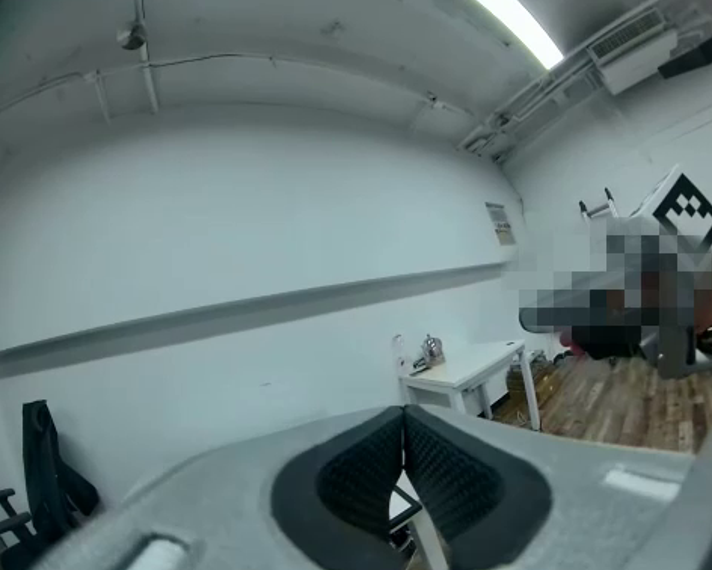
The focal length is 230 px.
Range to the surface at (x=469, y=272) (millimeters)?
2064
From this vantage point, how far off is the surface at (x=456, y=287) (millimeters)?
1946
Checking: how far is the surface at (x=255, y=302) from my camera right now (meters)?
1.360
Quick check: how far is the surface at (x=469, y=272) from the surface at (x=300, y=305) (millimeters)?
1617
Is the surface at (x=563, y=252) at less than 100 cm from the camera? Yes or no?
No
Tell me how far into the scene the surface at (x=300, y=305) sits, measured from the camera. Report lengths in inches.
57.1
